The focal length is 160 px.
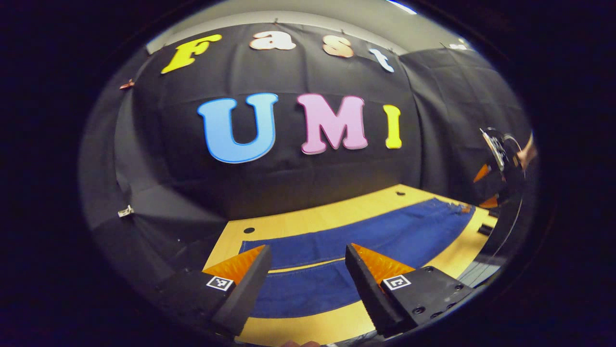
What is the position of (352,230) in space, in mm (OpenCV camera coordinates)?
(159, 213, 496)

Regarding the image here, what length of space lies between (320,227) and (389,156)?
23.14 inches

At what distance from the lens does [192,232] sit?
1.793 ft

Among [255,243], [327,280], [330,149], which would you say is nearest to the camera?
[327,280]

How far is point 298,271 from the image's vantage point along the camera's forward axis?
0.328m

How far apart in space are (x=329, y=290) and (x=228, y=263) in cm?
28.5

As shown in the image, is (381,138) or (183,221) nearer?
(183,221)

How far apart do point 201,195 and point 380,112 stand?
984 millimetres

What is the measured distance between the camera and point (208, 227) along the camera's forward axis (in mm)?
578

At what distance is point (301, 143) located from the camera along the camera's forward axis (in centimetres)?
61.2

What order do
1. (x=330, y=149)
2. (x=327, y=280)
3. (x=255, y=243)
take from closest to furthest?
(x=327, y=280) → (x=255, y=243) → (x=330, y=149)

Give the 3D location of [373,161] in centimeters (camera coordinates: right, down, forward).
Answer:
(34.3, -9.3, 75.4)

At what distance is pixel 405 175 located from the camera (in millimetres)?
880

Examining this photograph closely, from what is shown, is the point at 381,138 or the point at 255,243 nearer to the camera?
the point at 255,243

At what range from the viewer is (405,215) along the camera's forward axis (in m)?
0.527

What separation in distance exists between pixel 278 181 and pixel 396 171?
0.701m

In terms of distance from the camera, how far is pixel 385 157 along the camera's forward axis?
0.776 metres

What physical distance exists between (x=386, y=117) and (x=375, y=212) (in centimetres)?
57.8

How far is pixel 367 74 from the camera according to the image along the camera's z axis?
2.026ft

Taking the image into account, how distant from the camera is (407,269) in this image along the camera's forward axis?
3.00 inches

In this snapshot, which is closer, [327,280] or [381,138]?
[327,280]

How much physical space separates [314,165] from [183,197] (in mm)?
614

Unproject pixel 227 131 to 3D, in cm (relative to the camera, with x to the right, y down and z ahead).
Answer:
(-30.0, -19.3, 50.0)
